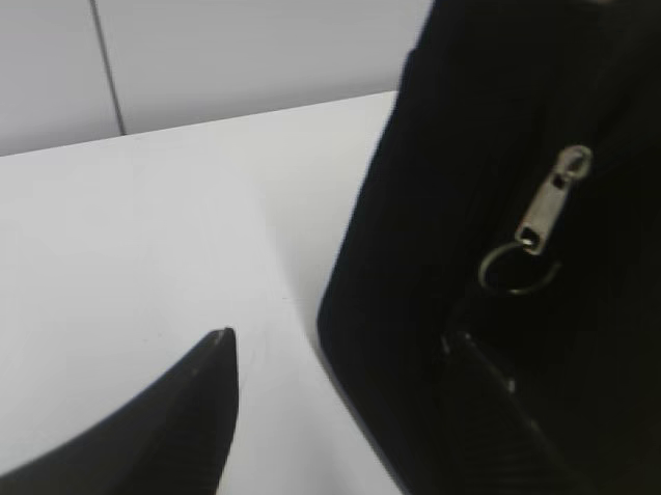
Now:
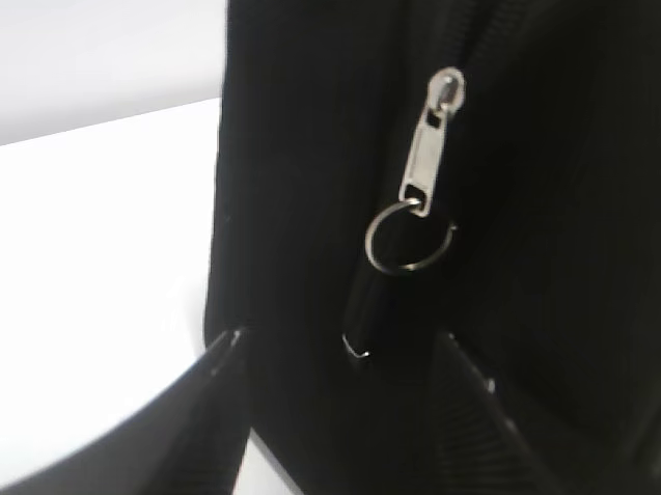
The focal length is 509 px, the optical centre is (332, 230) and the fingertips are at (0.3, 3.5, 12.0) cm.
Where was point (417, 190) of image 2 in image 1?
[533, 233]
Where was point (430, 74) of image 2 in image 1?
[562, 147]
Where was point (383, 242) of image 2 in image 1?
[494, 270]
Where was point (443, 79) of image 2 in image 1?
[574, 153]
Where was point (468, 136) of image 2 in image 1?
[583, 201]
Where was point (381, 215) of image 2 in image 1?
[497, 250]
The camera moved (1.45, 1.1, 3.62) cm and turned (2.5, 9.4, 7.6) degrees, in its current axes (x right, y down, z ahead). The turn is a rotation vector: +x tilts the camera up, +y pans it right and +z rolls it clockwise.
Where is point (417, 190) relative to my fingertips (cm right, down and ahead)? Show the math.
In image 1: (533, 233)
Lens distortion: small
Without the rotation = (533, 233) rotated by (-2.5, -9.4, -7.6) degrees = (442, 235)
Shift in y = 235 − 190 = 45 px
Pixels from centre = 235 − 230 = 5 px
Depth = (focal length × move down − pixels from centre × move ahead) / shift = (509 × 1.1 − 5 × 3.62) / 45 = (559.9 − 18.1) / 45 = 541.8 / 45 = 12.0 cm
Right of the camera = (x − centre x) × depth / focal length = (417 − 332) × 12.0 / 509 = 2.0 cm
Down from the camera = (y − centre y) × depth / focal length = (190 − 230) × 12.0 / 509 = -0.9 cm
Offset = (right, down, depth) − fingertips = (2.0, -0.9, 12.0) − (0.3, 3.5, 12.0) = (1.7, -4.4, 0.0) cm
If I closed now, would that point be between the fingertips? no
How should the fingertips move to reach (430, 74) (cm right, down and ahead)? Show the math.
In image 1: (562, 147)
Lens distortion: small
Without the rotation = (562, 147) rotated by (-2.5, -9.4, -7.6) degrees = (456, 151)
Shift in y = 151 − 74 = 77 px
Pixels from centre = 151 − 230 = -79 px
Depth = (focal length × move down − pixels from centre × move ahead) / shift = (509 × 1.1 − (-79) × 3.62) / 77 = (559.9 − (-285.98)) / 77 = 845.88 / 77 = 11.0 cm
Right of the camera = (x − centre x) × depth / focal length = (430 − 332) × 11.0 / 509 = 2.1 cm
Down from the camera = (y − centre y) × depth / focal length = (74 − 230) × 11.0 / 509 = -3.4 cm
Offset = (right, down, depth) − fingertips = (2.1, -3.4, 11.0) − (0.3, 3.5, 12.0) = (1.8, -6.9, -1.0) cm
If I closed now, would that point be between the fingertips? no
